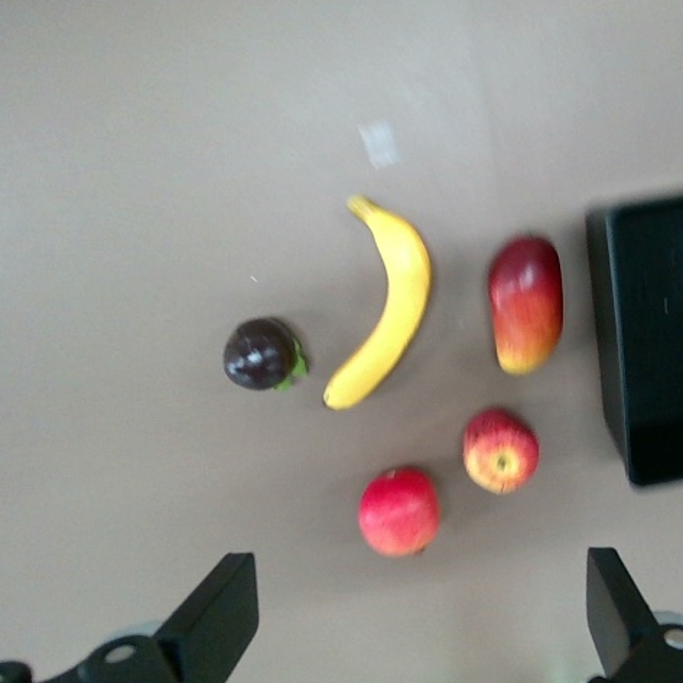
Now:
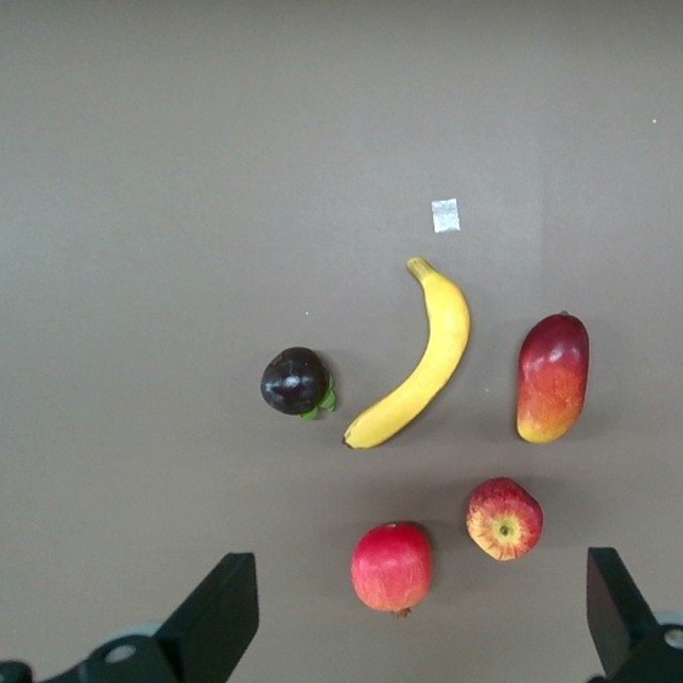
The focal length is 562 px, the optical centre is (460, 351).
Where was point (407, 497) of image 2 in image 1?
[401, 442]
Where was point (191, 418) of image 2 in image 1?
[162, 407]
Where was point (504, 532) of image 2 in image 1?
[502, 465]
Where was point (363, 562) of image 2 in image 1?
[369, 516]
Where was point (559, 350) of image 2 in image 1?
[529, 275]
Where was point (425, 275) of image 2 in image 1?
[369, 214]
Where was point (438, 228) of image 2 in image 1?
[373, 158]
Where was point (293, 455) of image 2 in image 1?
[277, 424]
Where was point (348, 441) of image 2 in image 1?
[329, 402]
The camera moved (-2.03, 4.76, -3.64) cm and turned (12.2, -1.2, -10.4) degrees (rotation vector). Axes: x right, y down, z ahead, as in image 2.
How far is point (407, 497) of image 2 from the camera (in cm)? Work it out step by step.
Match in image 1: (401, 442)
Lens distortion: small
With the camera's turn undone = (401, 442) rotated by (-12.2, 1.2, 10.4) degrees = (382, 558)
Disparity in y = 558 − 497 = 61 px
Pixels from centre = 558 − 351 = 207 px
Depth = (focal length × move down − pixels from centre × move ahead) / disparity = (562 × 4.76 − 207 × (-3.64)) / 61 = (2675.12 − (-753.48)) / 61 = 3428.6 / 61 = 56.2 cm
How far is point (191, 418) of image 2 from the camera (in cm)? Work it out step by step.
Match in image 1: (162, 407)
Lens distortion: small
With the camera's turn undone = (162, 407) rotated by (-12.2, 1.2, 10.4) degrees = (151, 474)
Disparity in y = 474 − 418 = 56 px
Pixels from centre = 474 − 351 = 123 px
Depth = (focal length × move down − pixels from centre × move ahead) / disparity = (562 × 4.76 − 123 × (-3.64)) / 56 = (2675.12 − (-447.72)) / 56 = 3122.84 / 56 = 55.8 cm
